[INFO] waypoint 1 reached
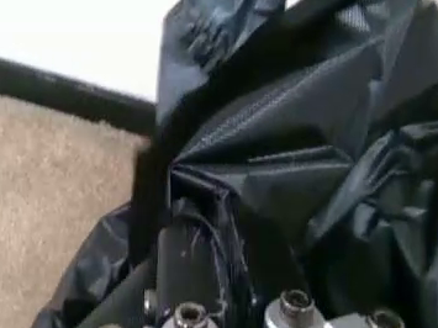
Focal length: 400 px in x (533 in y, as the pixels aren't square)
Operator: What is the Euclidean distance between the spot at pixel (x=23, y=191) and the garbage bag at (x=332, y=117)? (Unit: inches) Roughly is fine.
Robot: 20
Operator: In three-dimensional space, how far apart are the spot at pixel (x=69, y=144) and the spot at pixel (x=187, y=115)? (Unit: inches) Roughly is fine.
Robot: 19
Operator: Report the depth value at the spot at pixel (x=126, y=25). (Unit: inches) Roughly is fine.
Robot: 19
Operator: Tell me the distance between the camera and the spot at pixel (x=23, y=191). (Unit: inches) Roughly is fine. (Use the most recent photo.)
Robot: 21
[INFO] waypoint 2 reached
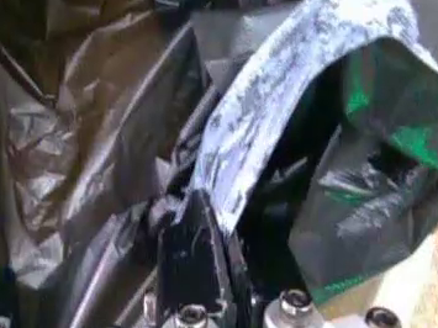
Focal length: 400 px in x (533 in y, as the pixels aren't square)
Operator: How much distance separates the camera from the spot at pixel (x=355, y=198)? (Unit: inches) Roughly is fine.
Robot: 5
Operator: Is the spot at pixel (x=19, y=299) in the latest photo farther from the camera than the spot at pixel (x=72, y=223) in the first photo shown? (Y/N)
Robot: N
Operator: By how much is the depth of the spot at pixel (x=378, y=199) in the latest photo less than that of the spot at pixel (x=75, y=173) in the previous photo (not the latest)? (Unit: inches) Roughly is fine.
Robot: 16
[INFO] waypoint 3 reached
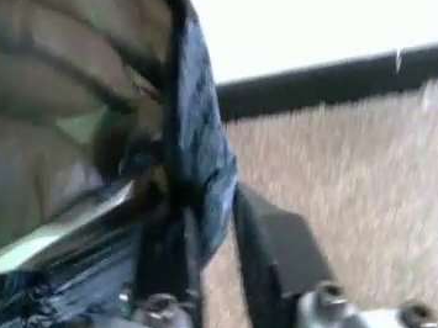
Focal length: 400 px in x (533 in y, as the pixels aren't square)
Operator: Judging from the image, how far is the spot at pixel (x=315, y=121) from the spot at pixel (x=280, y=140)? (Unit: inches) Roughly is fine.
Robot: 2
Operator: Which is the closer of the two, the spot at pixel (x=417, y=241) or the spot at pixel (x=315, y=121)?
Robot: spot at pixel (x=417, y=241)
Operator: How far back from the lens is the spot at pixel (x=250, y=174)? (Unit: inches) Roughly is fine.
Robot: 21
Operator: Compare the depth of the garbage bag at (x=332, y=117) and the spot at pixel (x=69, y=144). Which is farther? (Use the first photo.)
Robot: spot at pixel (x=69, y=144)
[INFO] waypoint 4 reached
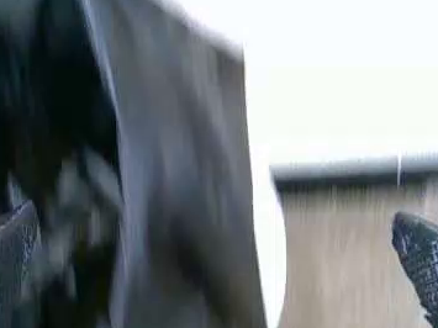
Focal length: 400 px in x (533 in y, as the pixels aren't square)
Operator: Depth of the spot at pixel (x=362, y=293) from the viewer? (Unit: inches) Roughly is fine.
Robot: 23
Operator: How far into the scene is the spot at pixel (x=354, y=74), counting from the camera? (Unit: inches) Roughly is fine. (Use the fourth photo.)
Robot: 20
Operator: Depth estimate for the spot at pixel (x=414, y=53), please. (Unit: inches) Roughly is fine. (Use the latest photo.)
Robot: 19
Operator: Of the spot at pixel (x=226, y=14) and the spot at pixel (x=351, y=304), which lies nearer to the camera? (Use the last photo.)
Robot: spot at pixel (x=226, y=14)
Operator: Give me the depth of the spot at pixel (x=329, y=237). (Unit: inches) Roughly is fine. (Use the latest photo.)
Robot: 25
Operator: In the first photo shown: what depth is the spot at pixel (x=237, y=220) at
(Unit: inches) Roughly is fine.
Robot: 5
